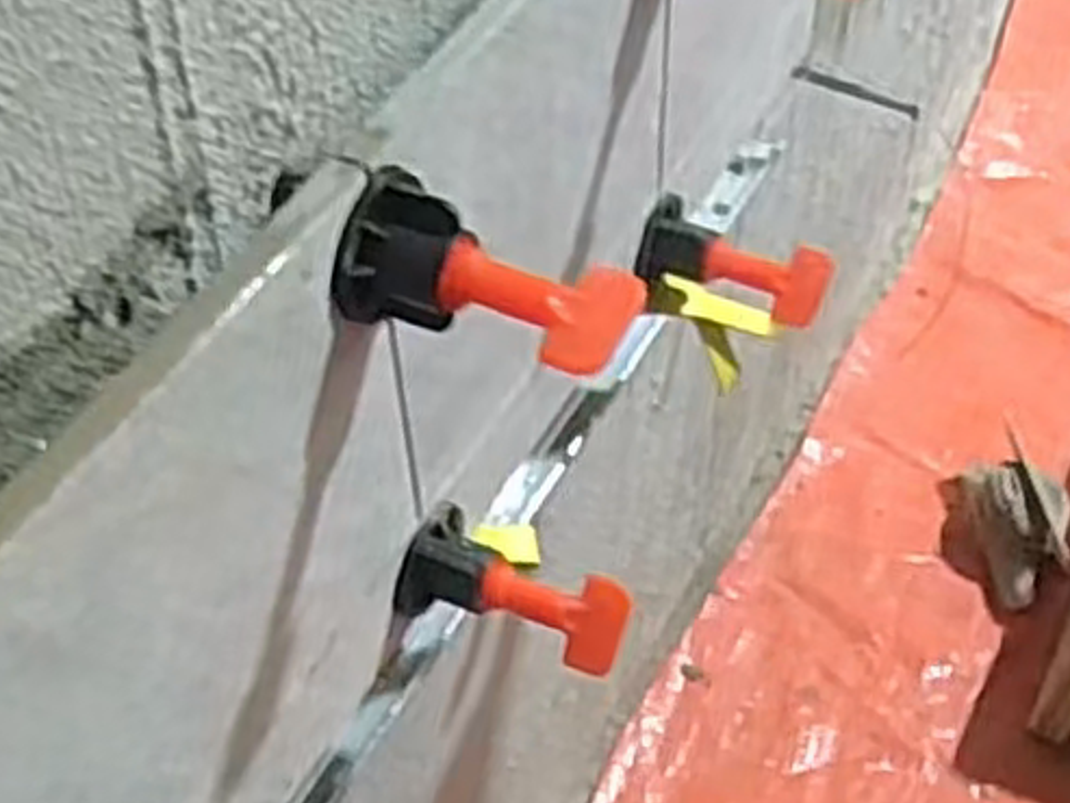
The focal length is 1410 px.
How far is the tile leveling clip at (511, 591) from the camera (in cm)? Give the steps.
Edges: (403, 553), (628, 623)
Real size ~ 6.2 cm
Apparent size = sqrt((628 - 403)**2 + (623 - 553)**2) = 236 px
Distance = focal length * real size / apparent size = 1410 * 6.2 / 236 = 37.0 cm
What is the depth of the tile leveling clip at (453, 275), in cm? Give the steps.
Edges: (340, 230), (615, 354)
Real size ~ 6.1 cm
Apparent size = sqrt((615 - 340)**2 + (354 - 230)**2) = 302 px
Distance = focal length * real size / apparent size = 1410 * 6.1 / 302 = 28.5 cm
